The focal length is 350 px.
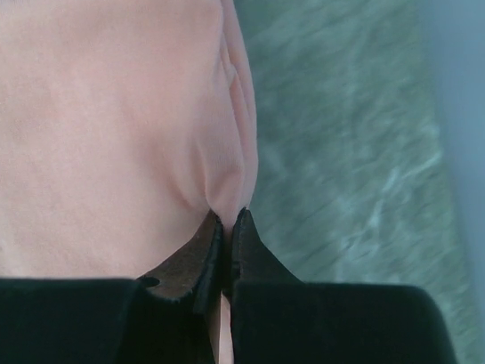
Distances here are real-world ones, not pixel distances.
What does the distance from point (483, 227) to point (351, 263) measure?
10.8cm

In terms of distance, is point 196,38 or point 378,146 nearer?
point 196,38

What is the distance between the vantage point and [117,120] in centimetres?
15.0

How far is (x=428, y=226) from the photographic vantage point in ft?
0.782

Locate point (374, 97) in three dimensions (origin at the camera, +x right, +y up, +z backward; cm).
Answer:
(7.7, 4.9, -20.3)

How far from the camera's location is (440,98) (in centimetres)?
22.1

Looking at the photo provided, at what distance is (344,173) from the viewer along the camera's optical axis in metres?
0.207

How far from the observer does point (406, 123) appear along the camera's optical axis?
0.214 meters

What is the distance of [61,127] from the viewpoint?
148 millimetres

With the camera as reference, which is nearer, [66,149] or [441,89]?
[66,149]

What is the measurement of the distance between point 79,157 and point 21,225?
0.042 meters

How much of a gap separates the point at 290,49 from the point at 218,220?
0.343 feet

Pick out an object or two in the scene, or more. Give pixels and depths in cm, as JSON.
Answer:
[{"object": "pink shirt", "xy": [84, 113], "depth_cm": 14.7}]

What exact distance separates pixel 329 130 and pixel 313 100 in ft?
0.066

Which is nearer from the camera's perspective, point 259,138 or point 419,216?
point 259,138

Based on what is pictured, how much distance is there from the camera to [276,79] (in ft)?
0.595

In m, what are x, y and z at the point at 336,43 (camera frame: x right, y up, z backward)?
(0.051, 0.076, -0.188)

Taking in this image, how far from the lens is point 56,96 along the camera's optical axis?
144 millimetres
